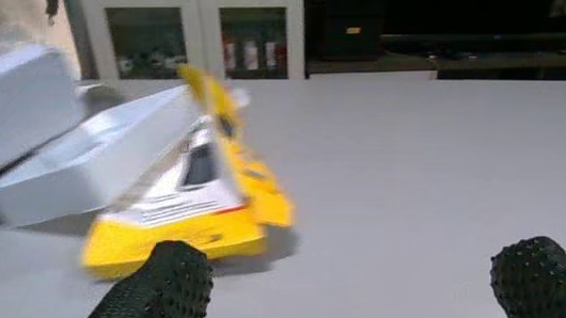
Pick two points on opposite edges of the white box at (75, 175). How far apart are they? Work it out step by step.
True size ≈ 16.5 cm
Endpoints: (1, 221), (195, 102)
Size in pixels = √((195 − 1)² + (221 − 102)²) = 228 px
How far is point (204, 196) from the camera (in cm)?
29.9
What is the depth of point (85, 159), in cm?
26.0
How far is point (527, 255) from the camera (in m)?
0.091
